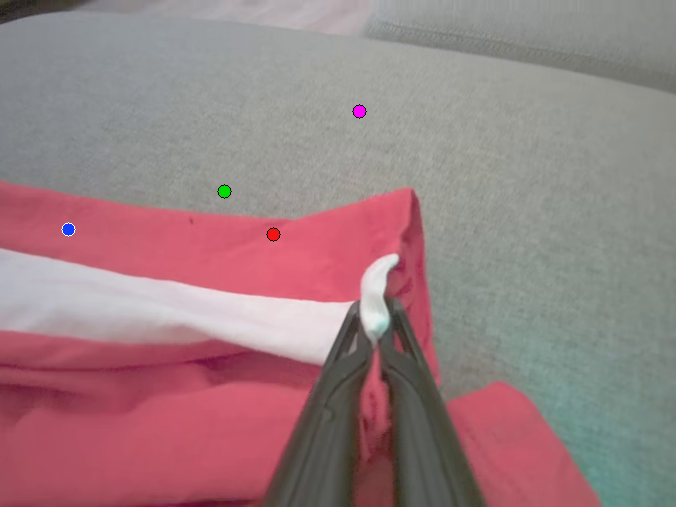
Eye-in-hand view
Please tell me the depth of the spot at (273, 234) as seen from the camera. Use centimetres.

14.4 cm from the camera.

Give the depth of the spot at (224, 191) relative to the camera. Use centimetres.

Approximately 17.2 cm.

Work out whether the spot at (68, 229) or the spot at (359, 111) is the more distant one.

I'd go with the spot at (359, 111).

